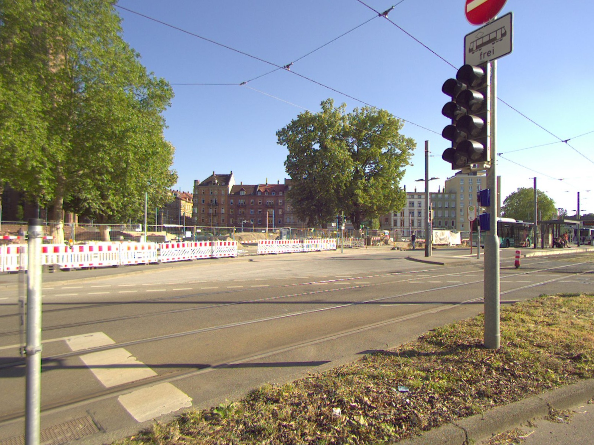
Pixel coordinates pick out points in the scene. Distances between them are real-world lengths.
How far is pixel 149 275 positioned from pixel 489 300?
10.4 m

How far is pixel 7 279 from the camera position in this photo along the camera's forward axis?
34.7 feet

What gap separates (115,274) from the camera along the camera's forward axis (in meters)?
13.2

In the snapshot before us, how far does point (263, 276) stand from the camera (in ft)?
39.1

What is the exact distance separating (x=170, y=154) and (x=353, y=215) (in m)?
29.1

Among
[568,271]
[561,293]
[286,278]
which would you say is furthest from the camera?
[568,271]

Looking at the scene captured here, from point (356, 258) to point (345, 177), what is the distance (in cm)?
3389

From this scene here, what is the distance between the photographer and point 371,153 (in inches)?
2114

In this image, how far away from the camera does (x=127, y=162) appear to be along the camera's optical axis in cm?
2987

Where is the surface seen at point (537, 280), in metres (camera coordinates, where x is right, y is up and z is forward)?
(7.67, -1.78, 11.67)

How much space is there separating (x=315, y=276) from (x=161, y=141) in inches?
1177

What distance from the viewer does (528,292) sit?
9066 millimetres

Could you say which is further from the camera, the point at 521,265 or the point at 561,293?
the point at 521,265

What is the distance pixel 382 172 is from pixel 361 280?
4566cm

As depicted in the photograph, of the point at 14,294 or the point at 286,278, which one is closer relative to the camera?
the point at 14,294

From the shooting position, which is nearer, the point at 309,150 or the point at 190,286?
the point at 190,286

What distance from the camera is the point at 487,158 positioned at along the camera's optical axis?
4.21 meters

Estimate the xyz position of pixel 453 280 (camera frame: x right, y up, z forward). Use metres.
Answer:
(4.82, -1.74, 11.28)

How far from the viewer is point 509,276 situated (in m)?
12.6

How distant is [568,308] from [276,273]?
8.62m

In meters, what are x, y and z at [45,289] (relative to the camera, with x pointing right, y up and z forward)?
(-6.42, -1.64, 9.32)

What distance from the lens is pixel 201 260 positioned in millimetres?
19114

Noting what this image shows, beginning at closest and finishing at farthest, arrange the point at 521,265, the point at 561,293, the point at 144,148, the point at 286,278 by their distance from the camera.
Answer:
the point at 561,293, the point at 286,278, the point at 521,265, the point at 144,148
